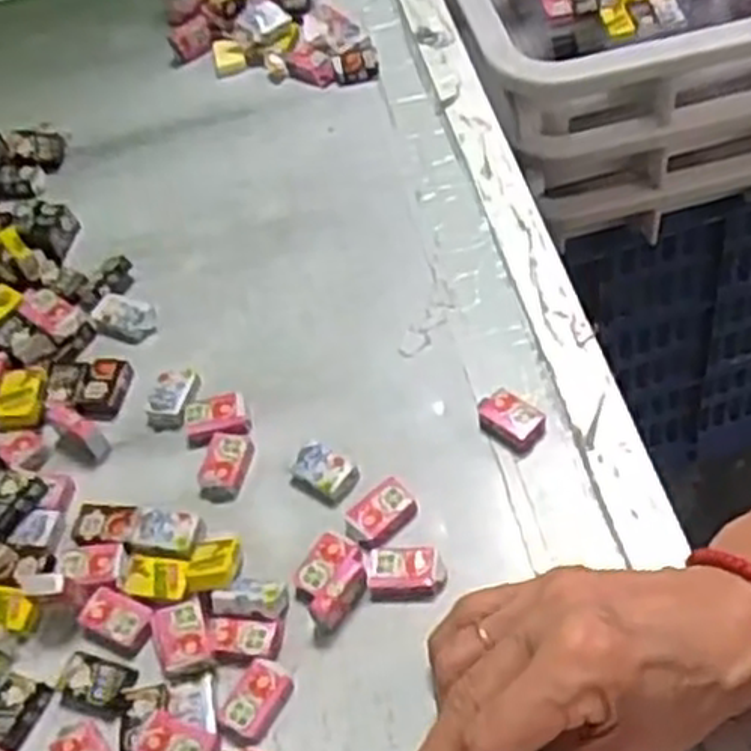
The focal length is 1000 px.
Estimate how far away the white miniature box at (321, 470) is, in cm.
41.1
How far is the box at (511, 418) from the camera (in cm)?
42.1
